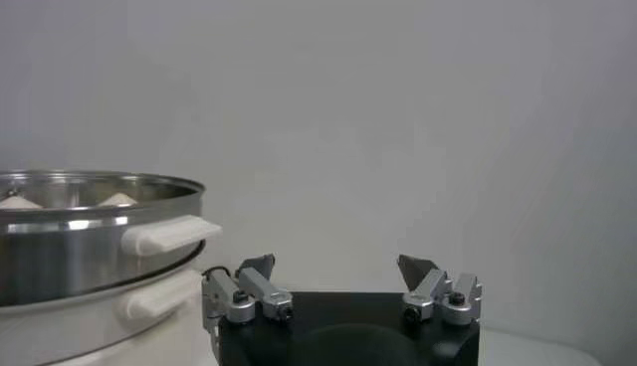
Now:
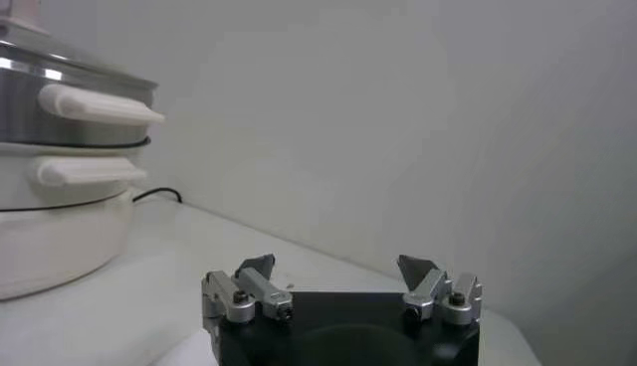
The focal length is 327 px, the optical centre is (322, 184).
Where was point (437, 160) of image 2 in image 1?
[475, 202]
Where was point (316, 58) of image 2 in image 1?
[337, 123]
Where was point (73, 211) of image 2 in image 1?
[153, 331]
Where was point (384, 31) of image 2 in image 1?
[399, 89]
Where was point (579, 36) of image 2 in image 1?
[594, 63]
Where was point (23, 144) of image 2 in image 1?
[112, 288]
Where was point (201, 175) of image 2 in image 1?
[245, 248]
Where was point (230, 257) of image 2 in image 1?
hidden
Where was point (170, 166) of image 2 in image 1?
[214, 244]
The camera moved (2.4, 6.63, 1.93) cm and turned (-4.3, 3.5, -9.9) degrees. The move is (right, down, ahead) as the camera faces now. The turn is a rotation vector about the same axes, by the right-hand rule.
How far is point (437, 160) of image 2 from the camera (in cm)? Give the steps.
In image 1: (475, 202)
Lens distortion: small
Corrected for the turn = (475, 202) rotated by (4.3, -3.5, 9.9) degrees = (448, 201)
Disparity in y = 201 - 160 = 41 px
Pixels from centre = 201 - 184 = 17 px
Depth = (focal length × move down - pixels from centre × move ahead) / disparity = (327 × 6.63 - 17 × 1.93) / 41 = (2168.01 - 32.81) / 41 = 2135.2 / 41 = 52.1 cm
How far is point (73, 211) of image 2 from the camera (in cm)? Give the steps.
In image 1: (153, 331)
Lens distortion: small
Corrected for the turn = (153, 331) rotated by (4.3, -3.5, 9.9) degrees = (111, 274)
Disparity in y = 274 - 211 = 63 px
Pixels from centre = 274 - 184 = 90 px
Depth = (focal length × move down - pixels from centre × move ahead) / disparity = (327 × 6.63 - 90 × 1.93) / 63 = (2168.01 - 173.7) / 63 = 1994.31 / 63 = 31.7 cm
